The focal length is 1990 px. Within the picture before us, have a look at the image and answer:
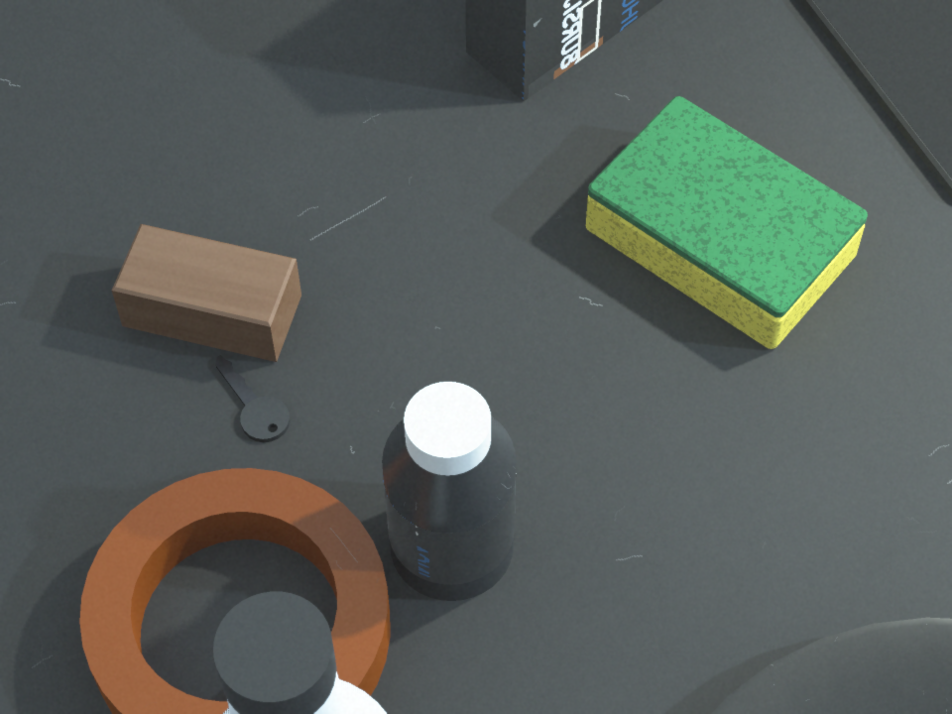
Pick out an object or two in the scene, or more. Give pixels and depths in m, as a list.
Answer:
- bottle (449, 494): 0.695 m
- block (207, 293): 0.796 m

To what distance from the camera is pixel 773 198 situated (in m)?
0.818

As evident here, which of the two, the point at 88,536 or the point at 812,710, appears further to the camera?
the point at 88,536

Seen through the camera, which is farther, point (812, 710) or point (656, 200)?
point (656, 200)

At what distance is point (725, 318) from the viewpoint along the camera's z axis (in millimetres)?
820

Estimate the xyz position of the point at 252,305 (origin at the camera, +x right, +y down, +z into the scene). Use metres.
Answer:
(-0.089, -0.020, 0.793)

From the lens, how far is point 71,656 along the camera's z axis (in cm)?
74.8

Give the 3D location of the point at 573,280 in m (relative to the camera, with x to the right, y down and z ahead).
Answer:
(0.041, -0.032, 0.834)

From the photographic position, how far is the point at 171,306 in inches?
31.38

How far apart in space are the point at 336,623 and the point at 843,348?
0.793 ft

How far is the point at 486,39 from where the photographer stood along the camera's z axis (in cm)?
87.4

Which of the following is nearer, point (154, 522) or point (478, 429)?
point (478, 429)

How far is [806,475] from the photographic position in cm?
78.6

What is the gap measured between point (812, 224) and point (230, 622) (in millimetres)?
384

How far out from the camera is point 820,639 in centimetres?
73.3

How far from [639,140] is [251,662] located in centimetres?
39.4

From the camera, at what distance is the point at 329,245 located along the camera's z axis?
2.768 feet

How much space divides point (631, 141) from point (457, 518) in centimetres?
21.2
